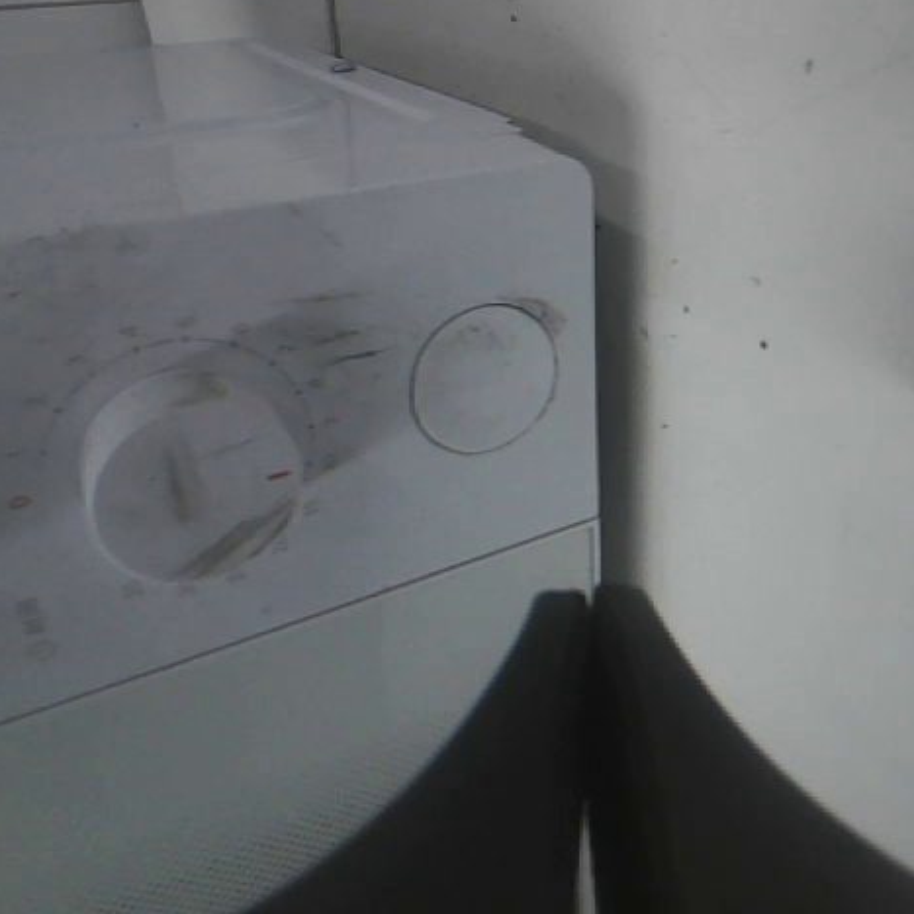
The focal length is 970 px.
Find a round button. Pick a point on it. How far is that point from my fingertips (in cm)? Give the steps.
Where the fingertips would meet: at (587, 659), depth ≈ 12.0 cm
Round button: at (482, 378), depth ≈ 21.3 cm
Ahead = object depth − fingertip depth = 21.3 − 12.0 = 9.3 cm
Right of the fingertips ≈ -2.3 cm
Down from the fingertips ≈ -3.7 cm
Total distance = √(ahead² + right² + down²) = √(9.3² + (-2.3)² + (-3.7)²) = 10.3 cm
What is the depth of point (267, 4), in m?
0.487
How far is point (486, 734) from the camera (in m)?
0.083
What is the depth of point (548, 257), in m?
0.212
